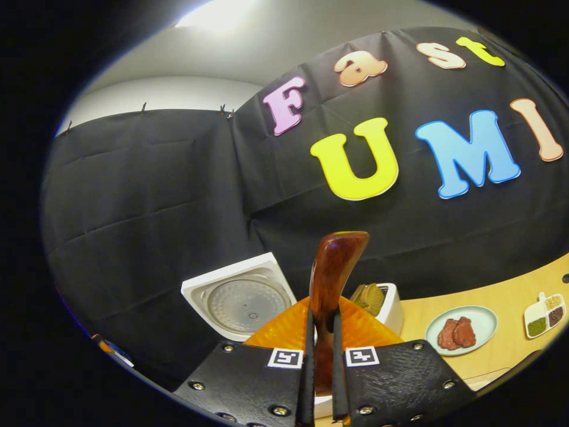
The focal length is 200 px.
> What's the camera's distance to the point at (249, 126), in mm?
983 mm.
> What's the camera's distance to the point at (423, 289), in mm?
549 mm.
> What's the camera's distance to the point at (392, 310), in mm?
343 mm.
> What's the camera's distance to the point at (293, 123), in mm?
796 mm.
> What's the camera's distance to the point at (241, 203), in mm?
1062 mm.
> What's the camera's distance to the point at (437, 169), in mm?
462 mm.
